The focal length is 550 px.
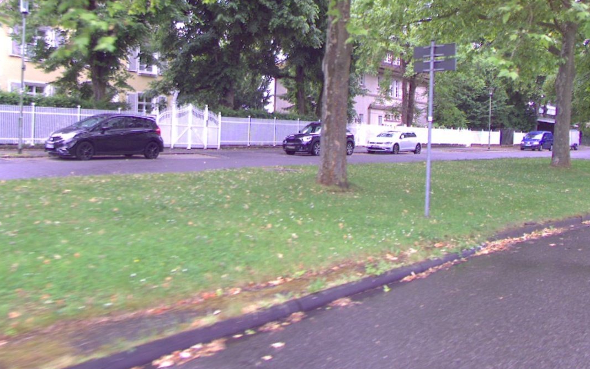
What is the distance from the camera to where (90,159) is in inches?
649

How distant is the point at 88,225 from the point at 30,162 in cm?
925

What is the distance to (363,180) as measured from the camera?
41.7 ft

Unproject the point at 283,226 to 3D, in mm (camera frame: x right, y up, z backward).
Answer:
(-169, -558, -7666)

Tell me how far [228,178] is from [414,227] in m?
4.38

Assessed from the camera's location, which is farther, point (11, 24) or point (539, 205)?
point (539, 205)

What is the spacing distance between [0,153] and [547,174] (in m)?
18.0

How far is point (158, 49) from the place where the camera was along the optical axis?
31102 millimetres

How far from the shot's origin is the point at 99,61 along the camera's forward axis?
78.1 ft

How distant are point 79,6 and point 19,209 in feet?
8.92

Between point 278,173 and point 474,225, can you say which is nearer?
point 474,225

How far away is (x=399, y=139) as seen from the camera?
3201cm

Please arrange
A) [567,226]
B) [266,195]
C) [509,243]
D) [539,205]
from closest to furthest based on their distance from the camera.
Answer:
[509,243] → [266,195] → [567,226] → [539,205]

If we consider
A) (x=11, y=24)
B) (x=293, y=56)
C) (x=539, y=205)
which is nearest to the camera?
(x=11, y=24)

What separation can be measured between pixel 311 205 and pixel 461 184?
20.4ft

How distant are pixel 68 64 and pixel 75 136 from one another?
11050 millimetres

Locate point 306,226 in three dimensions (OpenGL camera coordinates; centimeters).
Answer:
(15, -57, -792)

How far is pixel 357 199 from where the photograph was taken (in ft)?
34.1

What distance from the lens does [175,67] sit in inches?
1207

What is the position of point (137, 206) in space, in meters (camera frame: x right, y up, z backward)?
(-2.27, -0.31, -7.77)

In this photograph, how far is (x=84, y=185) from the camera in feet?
29.9

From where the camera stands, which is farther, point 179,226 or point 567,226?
point 567,226

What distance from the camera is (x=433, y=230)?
8.30 meters
